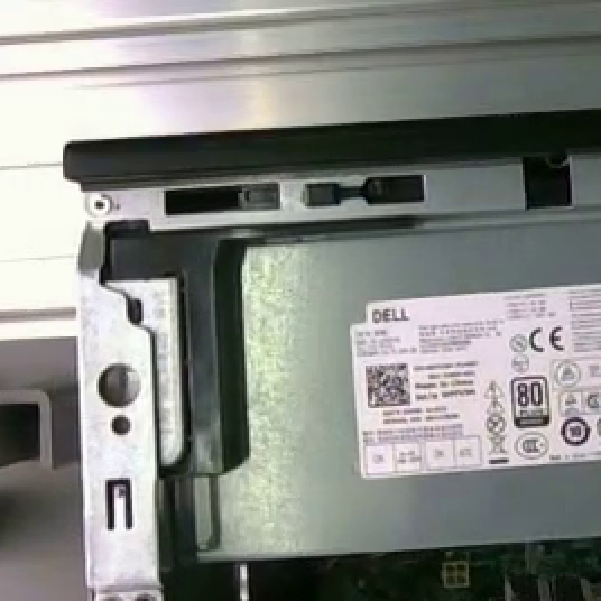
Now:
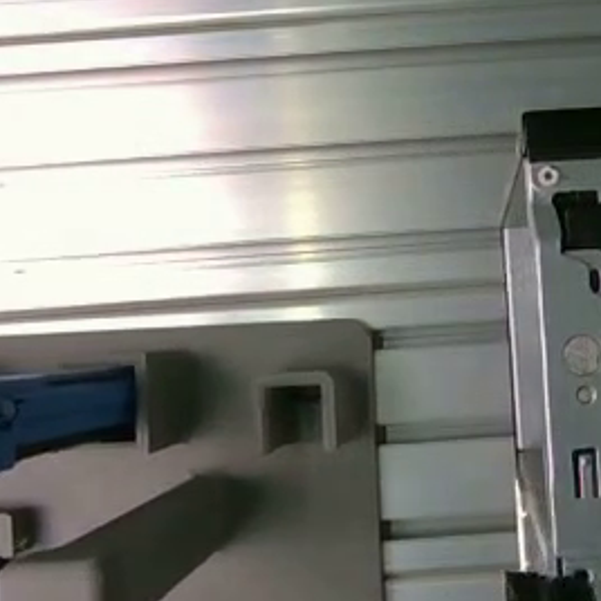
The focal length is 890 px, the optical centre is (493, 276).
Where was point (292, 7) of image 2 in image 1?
[48, 23]
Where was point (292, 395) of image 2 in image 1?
[25, 412]
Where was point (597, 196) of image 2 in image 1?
[149, 225]
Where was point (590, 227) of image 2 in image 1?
[135, 257]
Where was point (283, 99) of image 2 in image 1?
[38, 115]
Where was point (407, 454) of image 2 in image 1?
hidden
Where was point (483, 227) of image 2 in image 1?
hidden
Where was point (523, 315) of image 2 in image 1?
hidden
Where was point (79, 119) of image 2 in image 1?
out of view
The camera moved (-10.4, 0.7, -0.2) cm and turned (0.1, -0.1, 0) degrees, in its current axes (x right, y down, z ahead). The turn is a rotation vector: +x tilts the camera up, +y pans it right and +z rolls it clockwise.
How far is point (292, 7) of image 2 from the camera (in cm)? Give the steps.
In image 1: (48, 23)
Lens distortion: small
Without the rotation = (48, 23) rotated by (-0.1, 0.1, 0) degrees = (50, 25)
Disparity in x = 50 - 292 = -242 px
Pixels from centre = 50 - 493 = -443 px
Depth = (focal length · move right - pixels from centre · move ahead) / disparity = (890 · (-10.4) - (-443) · (-0.2)) / (-242) = (-9256 - 88.6) / (-242) = -9344.6 / (-242) = 38.6 cm
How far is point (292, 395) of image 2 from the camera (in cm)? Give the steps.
In image 1: (25, 412)
Lens distortion: small
Without the rotation = (25, 412) rotated by (-0.1, 0.1, 0) degrees = (27, 413)
Disparity in x = 27 - 292 = -265 px
Pixels from centre = 27 - 493 = -466 px
Depth = (focal length · move right - pixels from centre · move ahead) / disparity = (890 · (-10.4) - (-466) · (-0.2)) / (-265) = (-9256 - 93.2) / (-265) = -9349.2 / (-265) = 35.3 cm
